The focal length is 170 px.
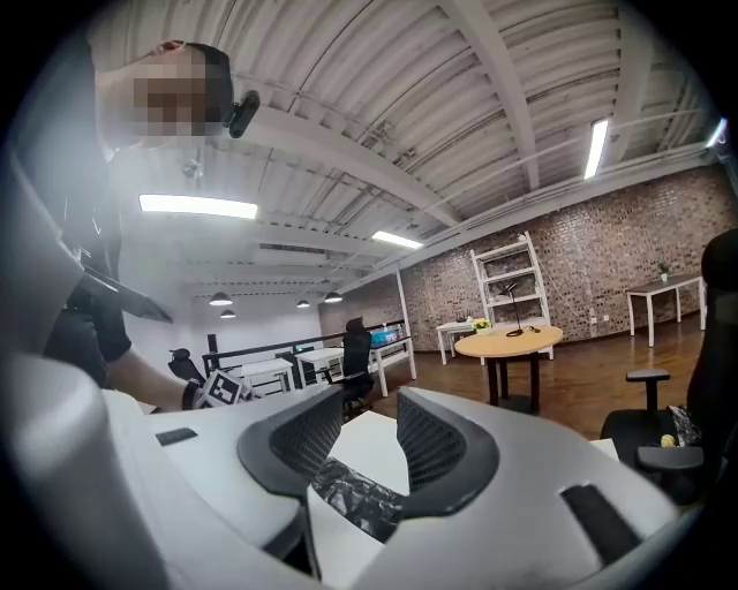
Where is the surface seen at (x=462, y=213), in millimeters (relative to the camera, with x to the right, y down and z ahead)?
(2013, -1821, 3338)

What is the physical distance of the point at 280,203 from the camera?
2199 millimetres

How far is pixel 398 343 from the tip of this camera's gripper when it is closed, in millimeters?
2660

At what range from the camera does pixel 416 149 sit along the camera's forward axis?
1.717 meters

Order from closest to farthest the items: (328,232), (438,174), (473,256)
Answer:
(438,174), (473,256), (328,232)

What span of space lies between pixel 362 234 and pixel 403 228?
89.7cm

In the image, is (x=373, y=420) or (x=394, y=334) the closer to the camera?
(x=373, y=420)

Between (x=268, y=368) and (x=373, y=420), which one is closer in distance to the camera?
(x=373, y=420)

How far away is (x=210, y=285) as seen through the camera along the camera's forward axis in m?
4.132

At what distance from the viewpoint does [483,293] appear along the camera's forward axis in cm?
264.4

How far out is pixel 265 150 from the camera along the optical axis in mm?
1325

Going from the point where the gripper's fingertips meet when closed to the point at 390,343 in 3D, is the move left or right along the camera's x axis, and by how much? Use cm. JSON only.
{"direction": "right", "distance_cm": 29.0}

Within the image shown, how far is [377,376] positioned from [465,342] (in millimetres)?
2198

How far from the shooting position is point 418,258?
14.185 ft

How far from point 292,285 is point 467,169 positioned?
5.930 m

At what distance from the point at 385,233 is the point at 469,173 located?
168.3 centimetres

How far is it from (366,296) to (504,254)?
4.143 meters

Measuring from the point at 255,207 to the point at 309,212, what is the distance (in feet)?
4.216

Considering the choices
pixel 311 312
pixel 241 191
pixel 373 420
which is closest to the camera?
pixel 373 420

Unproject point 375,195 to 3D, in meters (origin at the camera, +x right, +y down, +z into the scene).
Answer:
(0.058, -1.575, 2.466)

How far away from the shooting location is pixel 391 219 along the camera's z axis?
327.6cm

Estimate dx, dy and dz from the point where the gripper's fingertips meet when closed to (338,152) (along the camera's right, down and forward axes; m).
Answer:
(-0.300, -1.385, 1.209)

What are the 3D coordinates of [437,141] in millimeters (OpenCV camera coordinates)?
(798, -1878, 1595)

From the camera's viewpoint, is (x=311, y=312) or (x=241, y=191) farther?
(x=311, y=312)

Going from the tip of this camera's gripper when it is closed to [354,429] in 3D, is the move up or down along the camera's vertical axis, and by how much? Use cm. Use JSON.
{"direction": "down", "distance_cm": 44.5}

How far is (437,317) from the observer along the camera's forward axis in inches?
157.87

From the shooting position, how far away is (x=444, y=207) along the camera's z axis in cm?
276.3
